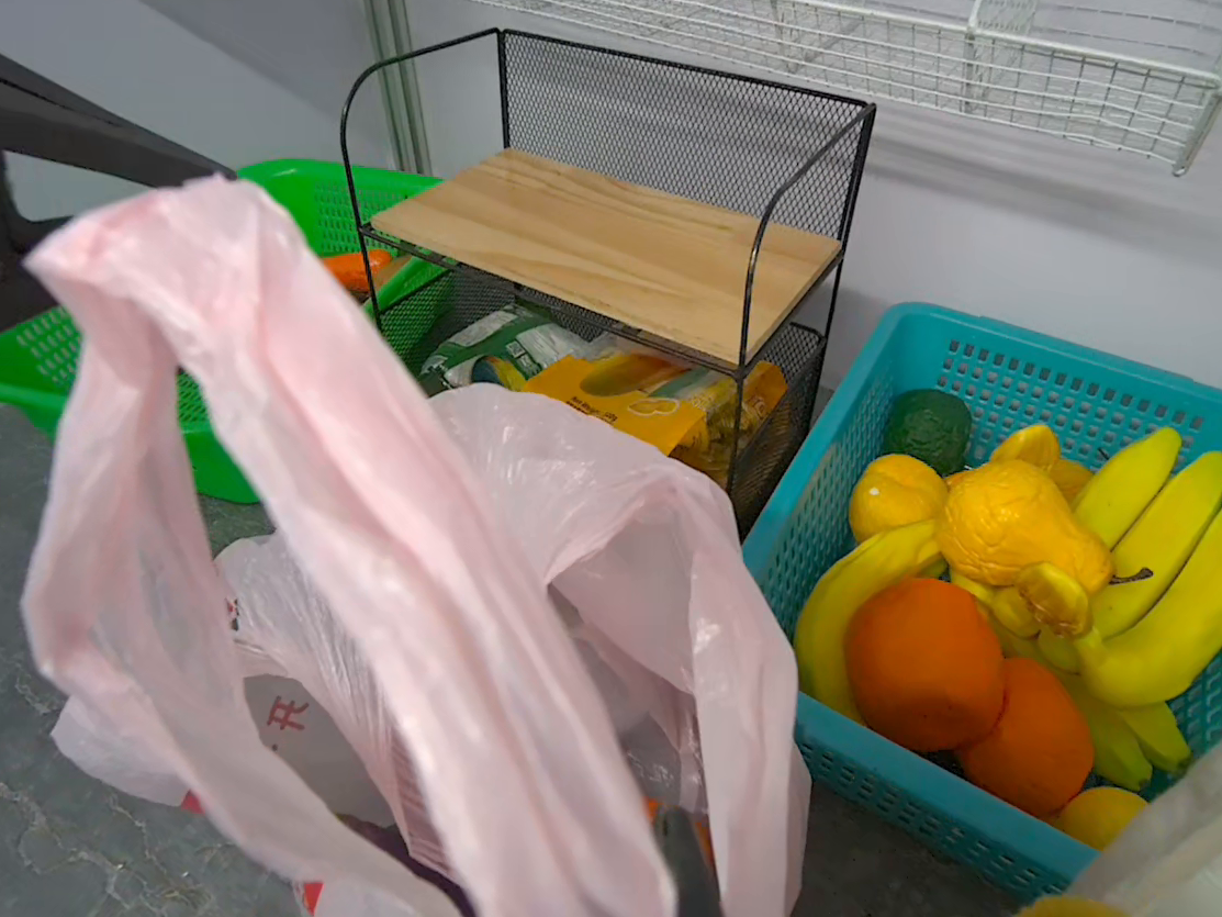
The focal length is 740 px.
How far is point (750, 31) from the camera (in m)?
0.428
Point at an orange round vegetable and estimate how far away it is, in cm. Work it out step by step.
Pixel: (920, 642)
Endpoints: (852, 689), (997, 641)
Size in pixels = √((997 − 852)² + (689 − 641)²) = 153 px
Physical size ≈ 7.0 cm
Distance = focal length × physical size / size in pixels = 740 × 7.0 / 153 = 33.9 cm
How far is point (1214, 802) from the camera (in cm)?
18.0
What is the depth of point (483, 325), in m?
0.612
